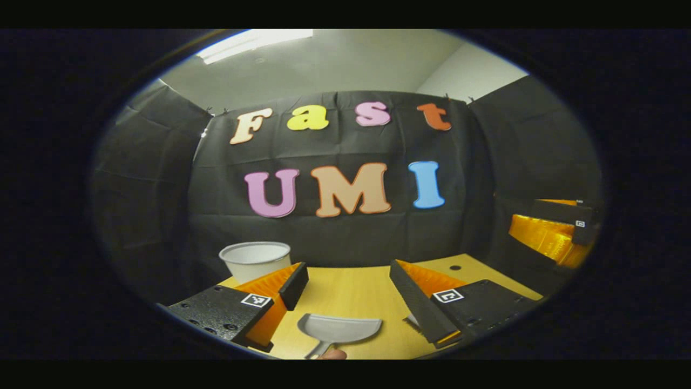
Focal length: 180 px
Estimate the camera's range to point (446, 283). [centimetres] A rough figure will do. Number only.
9
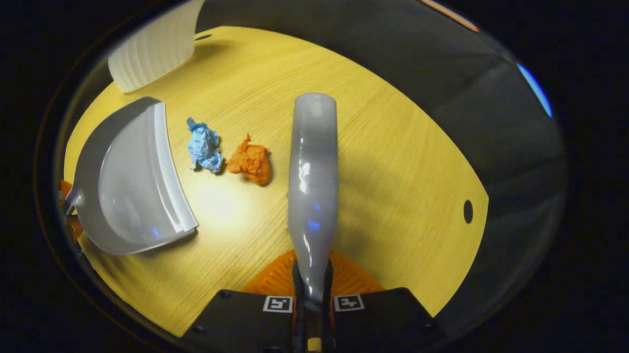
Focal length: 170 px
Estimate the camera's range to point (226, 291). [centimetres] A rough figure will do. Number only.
6
